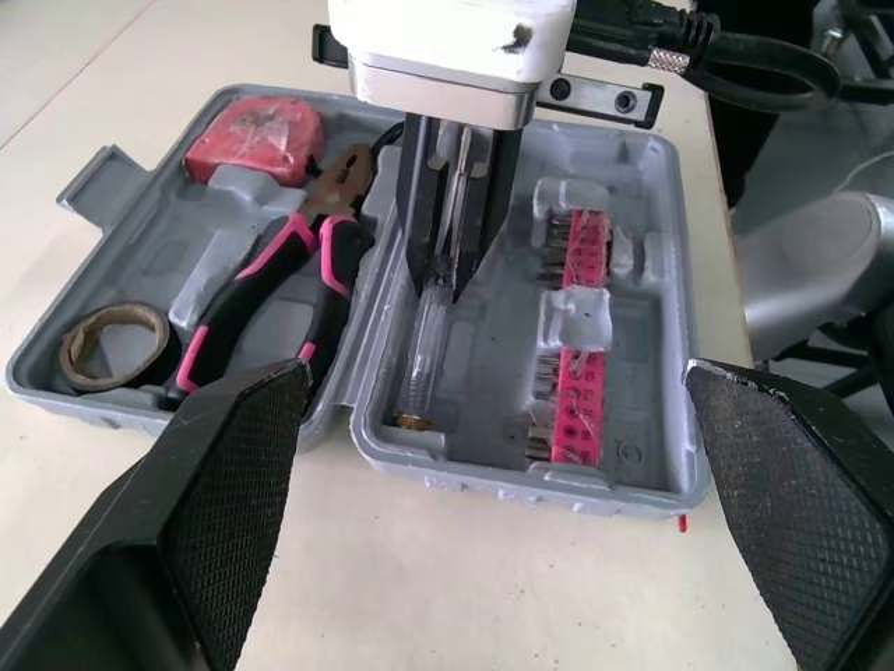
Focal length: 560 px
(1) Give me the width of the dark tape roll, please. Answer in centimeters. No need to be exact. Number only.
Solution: 4
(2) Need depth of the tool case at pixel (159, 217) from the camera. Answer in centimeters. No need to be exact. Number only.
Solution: 26
